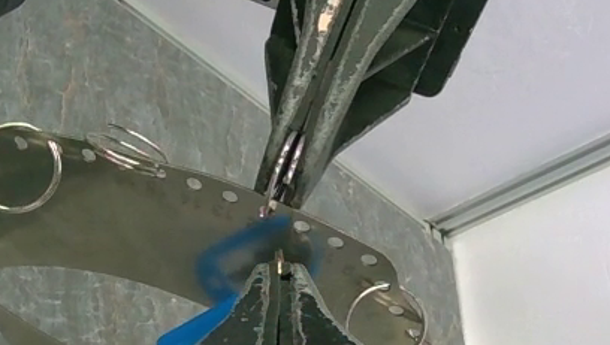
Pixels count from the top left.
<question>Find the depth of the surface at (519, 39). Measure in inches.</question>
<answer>Roughly 30.7 in.</answer>
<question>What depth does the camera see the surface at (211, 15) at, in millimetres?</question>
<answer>Estimated at 767 mm.</answer>
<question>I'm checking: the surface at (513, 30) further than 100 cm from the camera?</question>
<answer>No.</answer>
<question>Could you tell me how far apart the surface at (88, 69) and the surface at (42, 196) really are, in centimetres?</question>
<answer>That's roughly 44.2 cm.</answer>
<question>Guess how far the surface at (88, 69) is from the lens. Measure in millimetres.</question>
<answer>581 mm from the camera.</answer>
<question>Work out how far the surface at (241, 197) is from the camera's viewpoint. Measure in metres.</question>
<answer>Approximately 0.159 m.</answer>
